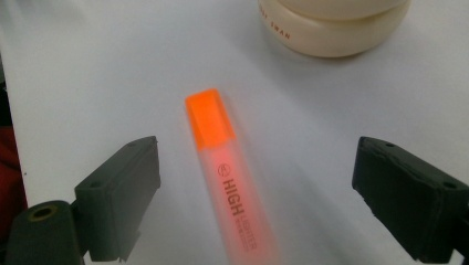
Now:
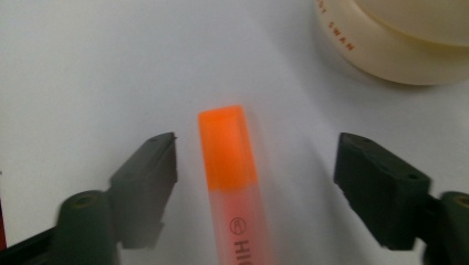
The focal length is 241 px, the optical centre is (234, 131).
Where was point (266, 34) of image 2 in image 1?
[229, 42]
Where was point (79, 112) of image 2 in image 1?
[88, 117]
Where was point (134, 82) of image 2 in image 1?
[132, 89]
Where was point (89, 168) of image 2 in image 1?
[100, 157]
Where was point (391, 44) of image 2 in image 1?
[311, 27]
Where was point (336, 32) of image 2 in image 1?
[276, 28]
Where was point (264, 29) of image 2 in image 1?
[228, 39]
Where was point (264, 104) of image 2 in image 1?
[235, 88]
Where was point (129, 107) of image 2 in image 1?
[130, 107]
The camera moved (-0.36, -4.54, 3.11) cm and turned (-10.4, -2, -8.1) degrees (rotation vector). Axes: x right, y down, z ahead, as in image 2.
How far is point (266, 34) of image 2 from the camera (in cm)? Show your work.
Same point in image 1: (229, 42)
Lens distortion: small
Corrected for the turn = (229, 42) rotated by (10.4, 2, 8.1) degrees = (254, -11)
Parallax in y = -11 - 34 = -45 px
Pixels from centre = -11 - 131 = -142 px
Depth = (focal length · move down - pixels from centre · move ahead) / parallax = (241 · (-4.54) - (-142) · 3.11) / (-45) = (-1094.14 - (-441.62)) / (-45) = -652.52 / (-45) = 14.5 cm
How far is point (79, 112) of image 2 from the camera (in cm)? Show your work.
Same point in image 1: (88, 117)
Lens distortion: small
Corrected for the turn = (88, 117) rotated by (10.4, 2, 8.1) degrees = (101, 53)
Parallax in y = 53 - 112 = -59 px
Pixels from centre = 53 - 131 = -78 px
Depth = (focal length · move down - pixels from centre · move ahead) / parallax = (241 · (-4.54) - (-78) · 3.11) / (-59) = (-1094.14 - (-242.58)) / (-59) = -851.56 / (-59) = 14.4 cm
